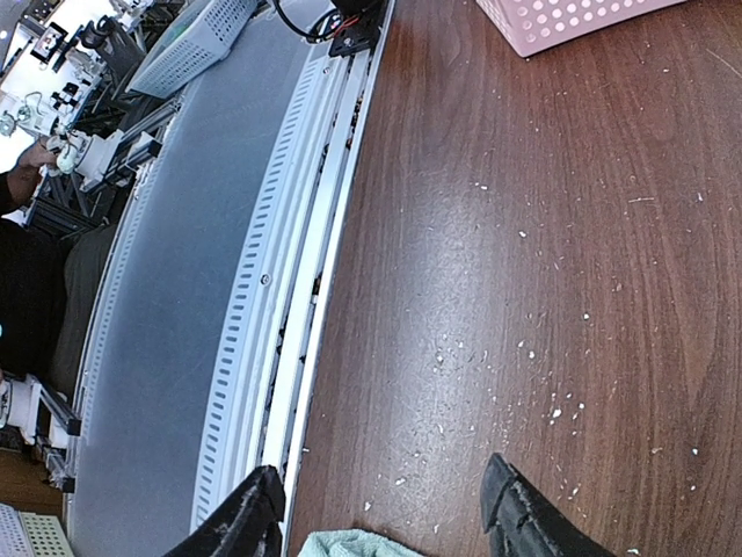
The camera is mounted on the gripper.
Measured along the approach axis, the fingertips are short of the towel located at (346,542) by 6.6 cm.
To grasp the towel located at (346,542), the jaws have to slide left.
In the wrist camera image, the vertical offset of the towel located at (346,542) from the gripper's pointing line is 16.0 cm down.
